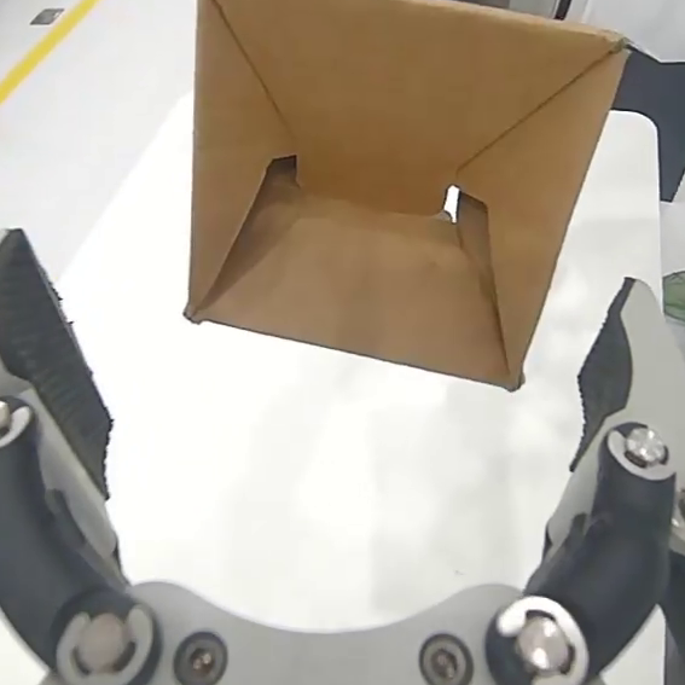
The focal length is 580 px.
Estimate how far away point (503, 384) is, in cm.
13.4
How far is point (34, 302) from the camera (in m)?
0.10
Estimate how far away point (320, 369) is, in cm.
51.3
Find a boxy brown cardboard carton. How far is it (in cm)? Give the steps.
Pixel: (344, 105)
Edge pixels: (195, 132), (570, 213)
Apparent size = sqrt((570 - 195)**2 + (213 - 132)**2) = 384 px
True size ~ 7.9 cm
Depth = focal length * true size / apparent size = 580 * 7.9 / 384 = 11.9 cm
